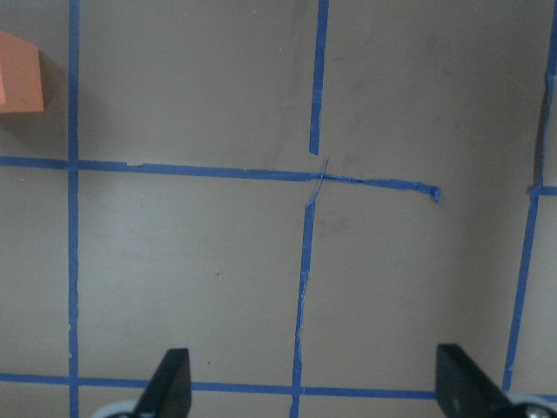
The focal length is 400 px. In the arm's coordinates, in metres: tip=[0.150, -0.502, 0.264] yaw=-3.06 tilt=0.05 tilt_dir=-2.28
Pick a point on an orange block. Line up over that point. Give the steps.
Orange block: at (20, 67)
Where the gripper would land: (285, 247)
Gap right in the image ~ -0.238 m
Gap up in the image ~ 0.178 m
Image right, in the arm's axes = (cos(yaw), sin(yaw)) = (cos(-3.06), sin(-3.06)) = (-0.997, -0.082)
Image up, in the arm's axes = (-sin(yaw), cos(yaw)) = (0.082, -0.997)
Move = gap right * image right + gap up * image up = -0.238 * (-0.997, -0.082) + 0.178 * (0.082, -0.997) = (0.252, -0.158) m
Target = tip + move = (0.150, -0.502) + (0.252, -0.158) = (0.402, -0.660) m
Distance to move = sqrt(0.252**2 + (-0.158)**2) = 0.297 m
Lined up before moving (within 0.02 m)? 0.297 >= 0.02, so no
